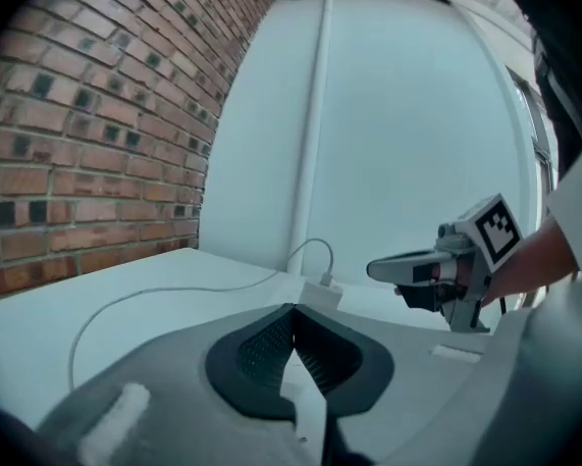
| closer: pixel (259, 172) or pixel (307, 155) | pixel (307, 155) |
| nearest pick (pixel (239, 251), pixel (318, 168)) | pixel (318, 168) |
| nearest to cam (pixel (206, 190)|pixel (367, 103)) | pixel (367, 103) |
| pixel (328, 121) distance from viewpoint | 41.4cm |
